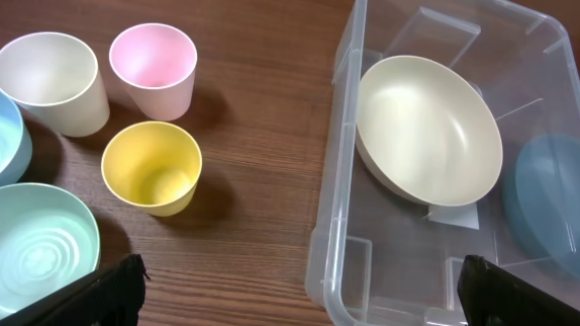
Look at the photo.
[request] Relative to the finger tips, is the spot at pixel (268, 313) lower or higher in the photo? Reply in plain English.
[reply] In the photo, the spot at pixel (268, 313) appears lower than the finger tips.
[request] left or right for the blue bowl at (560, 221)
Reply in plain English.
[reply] To line up with the blue bowl at (560, 221), the gripper must shift right.
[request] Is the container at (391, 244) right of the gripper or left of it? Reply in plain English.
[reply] The lateral correction needed for the container at (391, 244) is to the right.
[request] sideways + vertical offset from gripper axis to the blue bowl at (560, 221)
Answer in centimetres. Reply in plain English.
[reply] To line the gripper up with the blue bowl at (560, 221) in its own frame, it should move 26.8 cm to the right and 13.9 cm down.
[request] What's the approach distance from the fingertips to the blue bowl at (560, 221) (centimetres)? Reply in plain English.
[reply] The forward distance from the fingertips along the tool axis to the blue bowl at (560, 221) is 20.4 cm.
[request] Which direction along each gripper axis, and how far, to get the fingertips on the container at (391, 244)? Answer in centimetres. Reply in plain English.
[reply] The hand-frame displacement from the fingertips to the container at (391, 244) is 10.2 cm to the right, 18.9 cm down and 22.5 cm forward.
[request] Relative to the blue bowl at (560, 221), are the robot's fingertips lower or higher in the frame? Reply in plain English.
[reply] In the frame, the robot's fingertips appear lower than the blue bowl at (560, 221).
